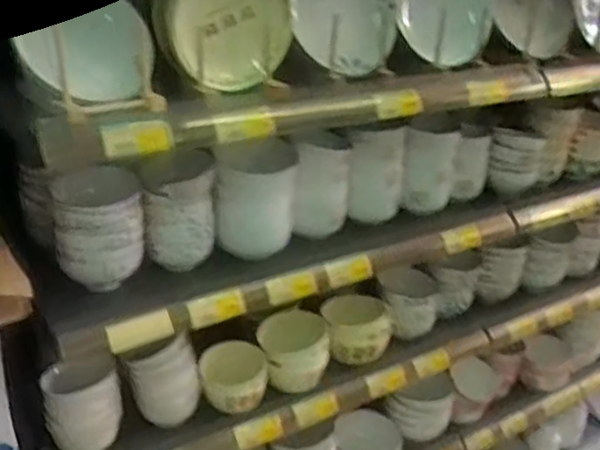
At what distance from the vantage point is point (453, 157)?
4.198 feet

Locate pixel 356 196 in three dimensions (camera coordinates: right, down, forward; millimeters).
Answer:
(100, -52, 1209)

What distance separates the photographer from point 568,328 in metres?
1.76

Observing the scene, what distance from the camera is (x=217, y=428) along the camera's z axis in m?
1.21

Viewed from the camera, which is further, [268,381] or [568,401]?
[568,401]

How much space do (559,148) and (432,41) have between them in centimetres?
49.3

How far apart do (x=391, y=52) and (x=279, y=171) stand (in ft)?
0.86

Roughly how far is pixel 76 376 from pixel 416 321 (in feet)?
2.28

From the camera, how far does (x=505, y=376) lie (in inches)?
66.26

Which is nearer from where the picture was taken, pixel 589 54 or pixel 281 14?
pixel 281 14

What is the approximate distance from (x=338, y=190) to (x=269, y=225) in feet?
0.48

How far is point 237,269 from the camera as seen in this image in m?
1.19

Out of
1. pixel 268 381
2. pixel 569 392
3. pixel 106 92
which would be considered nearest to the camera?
pixel 106 92

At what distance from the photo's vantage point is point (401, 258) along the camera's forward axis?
4.604 feet

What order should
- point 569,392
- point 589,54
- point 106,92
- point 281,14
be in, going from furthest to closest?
point 569,392
point 589,54
point 281,14
point 106,92

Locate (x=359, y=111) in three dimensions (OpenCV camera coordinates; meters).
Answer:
(0.090, -0.171, 1.017)

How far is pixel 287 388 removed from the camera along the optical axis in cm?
119.4

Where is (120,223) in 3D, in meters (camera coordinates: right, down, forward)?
(-0.249, -0.002, 0.915)

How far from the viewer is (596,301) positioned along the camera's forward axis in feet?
5.80

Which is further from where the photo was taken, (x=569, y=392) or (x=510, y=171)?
(x=569, y=392)

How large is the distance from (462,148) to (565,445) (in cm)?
123.6

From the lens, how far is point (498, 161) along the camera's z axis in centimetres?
137.0

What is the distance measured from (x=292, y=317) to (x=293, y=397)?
0.482 feet
